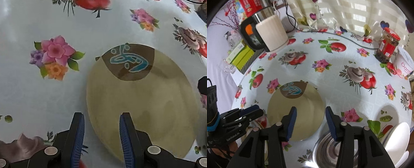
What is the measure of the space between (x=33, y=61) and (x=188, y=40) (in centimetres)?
27.6

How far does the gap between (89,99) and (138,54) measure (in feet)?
0.290

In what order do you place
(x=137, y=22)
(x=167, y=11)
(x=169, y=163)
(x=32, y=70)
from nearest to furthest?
(x=169, y=163)
(x=32, y=70)
(x=137, y=22)
(x=167, y=11)

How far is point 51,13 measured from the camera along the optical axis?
205 millimetres

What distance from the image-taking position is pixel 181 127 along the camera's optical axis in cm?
18.7

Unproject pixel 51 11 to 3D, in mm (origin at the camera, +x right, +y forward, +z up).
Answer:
(-69, 207, 97)

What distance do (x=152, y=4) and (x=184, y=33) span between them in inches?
3.38

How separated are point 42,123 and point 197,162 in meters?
0.130

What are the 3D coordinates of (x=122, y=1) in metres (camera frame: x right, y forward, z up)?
(0.034, 0.272, 0.142)

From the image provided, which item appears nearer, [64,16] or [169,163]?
[169,163]

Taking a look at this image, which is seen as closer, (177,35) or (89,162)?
(89,162)

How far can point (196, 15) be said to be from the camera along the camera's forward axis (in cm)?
37.3

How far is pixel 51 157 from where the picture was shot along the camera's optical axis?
0.072 m

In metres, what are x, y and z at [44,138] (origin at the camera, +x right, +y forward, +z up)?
(-0.053, 0.144, -0.050)

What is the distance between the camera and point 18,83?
15.6 cm

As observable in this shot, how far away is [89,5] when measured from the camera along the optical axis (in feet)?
0.778

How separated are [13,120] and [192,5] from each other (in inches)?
19.16

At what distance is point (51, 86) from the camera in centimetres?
16.8

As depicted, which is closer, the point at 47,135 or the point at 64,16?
the point at 47,135

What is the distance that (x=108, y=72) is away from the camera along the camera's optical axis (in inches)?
7.03

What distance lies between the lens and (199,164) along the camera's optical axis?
0.212 ft

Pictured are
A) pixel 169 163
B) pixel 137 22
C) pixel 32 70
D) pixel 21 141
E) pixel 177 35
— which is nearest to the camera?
pixel 169 163

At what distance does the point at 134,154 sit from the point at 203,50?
312mm
